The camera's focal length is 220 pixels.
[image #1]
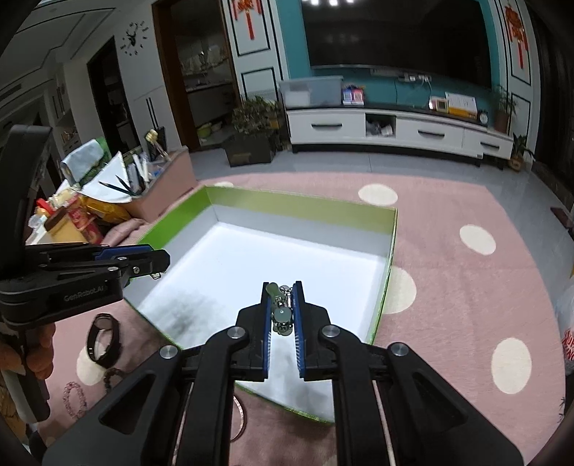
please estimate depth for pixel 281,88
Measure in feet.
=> 4.8 feet.
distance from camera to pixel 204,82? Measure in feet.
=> 10.5 feet.
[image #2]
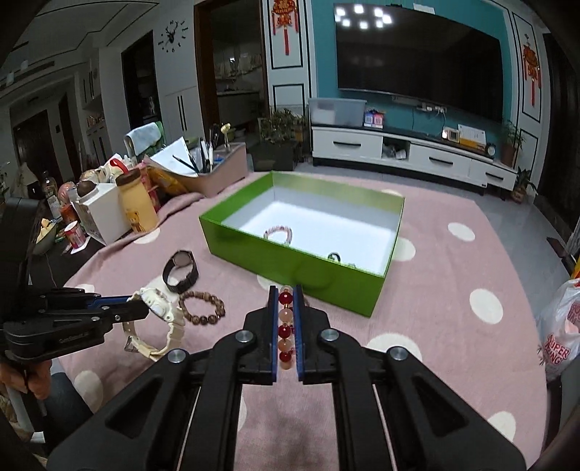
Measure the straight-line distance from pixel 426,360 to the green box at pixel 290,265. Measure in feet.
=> 0.7 feet.
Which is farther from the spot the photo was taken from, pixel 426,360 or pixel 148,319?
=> Pixel 148,319.
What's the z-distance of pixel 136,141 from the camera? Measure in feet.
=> 1.7 feet.
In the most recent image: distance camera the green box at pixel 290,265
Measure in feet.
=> 0.9 feet.
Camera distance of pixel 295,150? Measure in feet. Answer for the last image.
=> 6.1 feet.
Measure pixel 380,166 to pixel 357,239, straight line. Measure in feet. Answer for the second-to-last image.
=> 4.6 feet.
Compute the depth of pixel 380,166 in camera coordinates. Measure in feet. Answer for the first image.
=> 4.8 feet.
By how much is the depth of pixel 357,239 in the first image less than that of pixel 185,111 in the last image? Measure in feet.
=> 6.9 feet.
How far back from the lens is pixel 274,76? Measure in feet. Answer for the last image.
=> 5.9 feet.
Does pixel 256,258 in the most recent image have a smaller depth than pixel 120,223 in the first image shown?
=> Yes.
